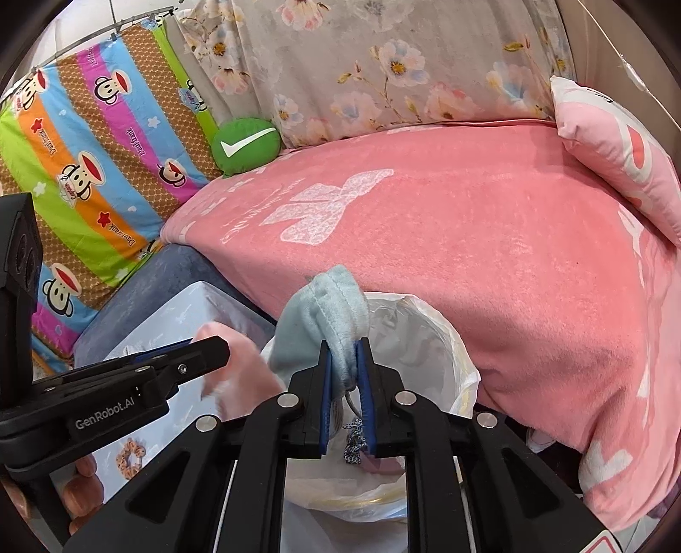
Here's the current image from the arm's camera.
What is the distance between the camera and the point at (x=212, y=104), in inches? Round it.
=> ~38 in
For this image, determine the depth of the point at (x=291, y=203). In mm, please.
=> ~569 mm
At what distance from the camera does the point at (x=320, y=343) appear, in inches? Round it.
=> ~5 in
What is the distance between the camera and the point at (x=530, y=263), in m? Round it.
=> ~0.24 m
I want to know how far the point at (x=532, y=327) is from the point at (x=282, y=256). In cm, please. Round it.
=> ~37 cm
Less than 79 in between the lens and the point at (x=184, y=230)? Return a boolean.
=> true
